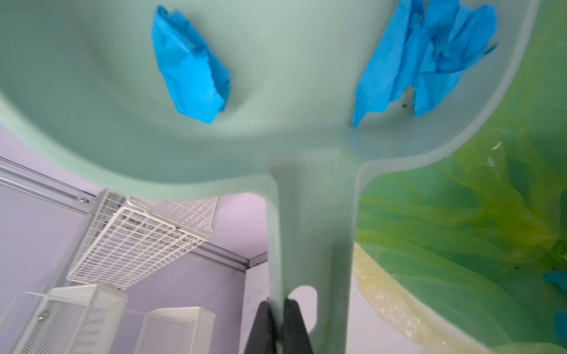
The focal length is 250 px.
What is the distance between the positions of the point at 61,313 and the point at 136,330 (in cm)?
13.2

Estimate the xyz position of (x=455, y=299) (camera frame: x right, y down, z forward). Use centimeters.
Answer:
(10.2, 6.8, 14.8)

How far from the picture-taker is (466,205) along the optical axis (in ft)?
0.954

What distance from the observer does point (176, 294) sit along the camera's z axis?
0.586 metres

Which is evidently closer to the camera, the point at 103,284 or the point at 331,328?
the point at 331,328

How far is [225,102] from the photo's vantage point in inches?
3.40

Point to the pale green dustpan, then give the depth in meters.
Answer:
(277, 17), 0.091 meters

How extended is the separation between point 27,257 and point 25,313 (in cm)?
8.7

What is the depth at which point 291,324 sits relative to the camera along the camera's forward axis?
0.257 ft

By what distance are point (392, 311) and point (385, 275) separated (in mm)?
47

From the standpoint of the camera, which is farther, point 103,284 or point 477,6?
point 103,284

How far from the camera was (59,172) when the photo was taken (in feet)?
1.526

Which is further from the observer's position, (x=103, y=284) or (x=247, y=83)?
(x=103, y=284)

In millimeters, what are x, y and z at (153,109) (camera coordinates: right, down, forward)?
(-44, -21, 82)

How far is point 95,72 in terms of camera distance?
72 millimetres

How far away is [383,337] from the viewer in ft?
1.265

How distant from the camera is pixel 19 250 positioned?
0.420 metres

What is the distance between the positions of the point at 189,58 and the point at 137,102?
22 millimetres
